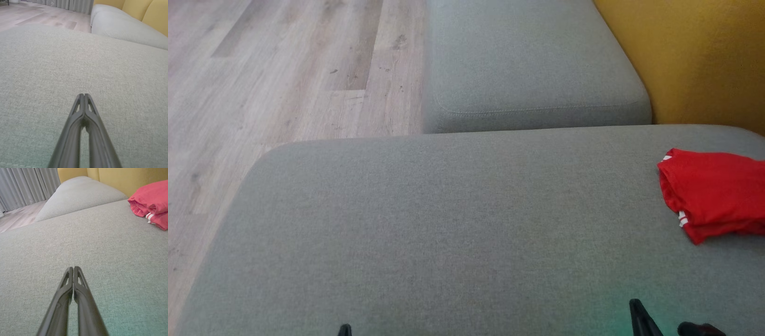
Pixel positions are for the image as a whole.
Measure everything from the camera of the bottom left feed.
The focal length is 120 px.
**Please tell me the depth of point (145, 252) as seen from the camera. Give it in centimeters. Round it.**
19 cm

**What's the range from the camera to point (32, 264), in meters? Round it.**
0.22 m

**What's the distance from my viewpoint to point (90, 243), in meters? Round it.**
0.23 m

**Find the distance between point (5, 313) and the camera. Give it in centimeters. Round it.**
15 cm

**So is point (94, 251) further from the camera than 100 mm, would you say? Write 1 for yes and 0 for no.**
1

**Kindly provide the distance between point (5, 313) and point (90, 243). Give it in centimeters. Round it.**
18 cm

